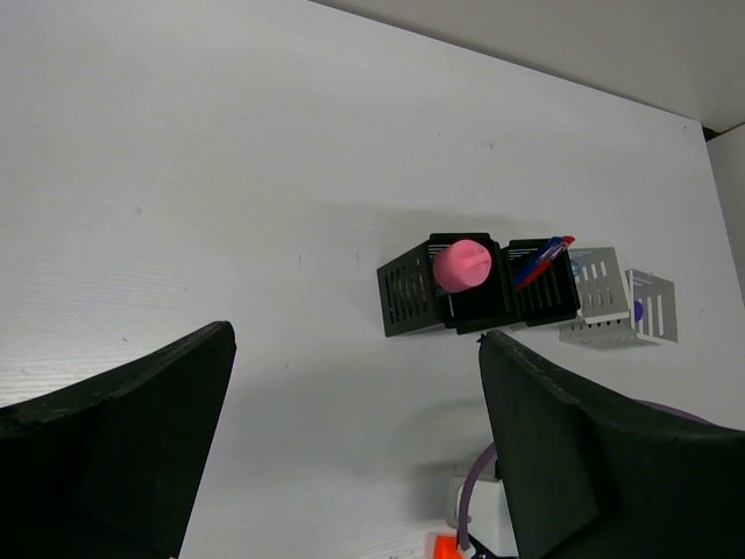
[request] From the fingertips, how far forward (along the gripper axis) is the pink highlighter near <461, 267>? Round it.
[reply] 7 in.
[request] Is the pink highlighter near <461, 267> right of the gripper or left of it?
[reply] The answer is right.
